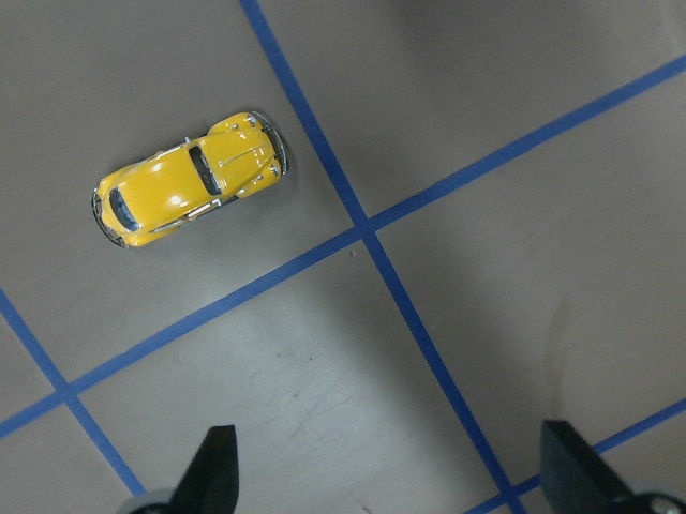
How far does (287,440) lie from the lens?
37.8 cm

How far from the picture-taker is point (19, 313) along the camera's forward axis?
350 mm

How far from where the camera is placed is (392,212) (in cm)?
34.5

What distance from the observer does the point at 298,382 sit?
0.368 meters

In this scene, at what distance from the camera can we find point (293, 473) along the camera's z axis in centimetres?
38.3

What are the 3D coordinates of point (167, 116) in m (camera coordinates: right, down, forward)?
(-0.119, -0.092, 0.324)

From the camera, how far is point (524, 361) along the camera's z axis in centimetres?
37.0

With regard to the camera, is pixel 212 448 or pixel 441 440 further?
pixel 441 440

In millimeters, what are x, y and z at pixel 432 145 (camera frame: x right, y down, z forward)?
(54, -75, 335)

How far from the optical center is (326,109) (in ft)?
1.073

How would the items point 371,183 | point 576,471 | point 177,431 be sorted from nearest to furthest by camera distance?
point 576,471
point 371,183
point 177,431

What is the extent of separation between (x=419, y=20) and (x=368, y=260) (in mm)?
160

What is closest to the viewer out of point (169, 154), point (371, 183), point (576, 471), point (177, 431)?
point (576, 471)

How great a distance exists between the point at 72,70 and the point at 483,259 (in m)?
0.298

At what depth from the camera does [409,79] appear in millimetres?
325

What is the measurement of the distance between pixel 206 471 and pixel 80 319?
28.6 cm

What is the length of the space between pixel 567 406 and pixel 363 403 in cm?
15.5

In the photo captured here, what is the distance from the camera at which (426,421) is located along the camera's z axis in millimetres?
378

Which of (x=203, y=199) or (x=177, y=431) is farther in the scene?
(x=177, y=431)

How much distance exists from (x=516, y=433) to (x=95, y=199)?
345 millimetres

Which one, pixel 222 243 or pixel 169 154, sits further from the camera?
pixel 222 243

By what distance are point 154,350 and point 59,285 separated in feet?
0.258

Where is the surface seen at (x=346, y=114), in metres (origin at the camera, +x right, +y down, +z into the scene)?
(-0.003, -0.094, 0.328)
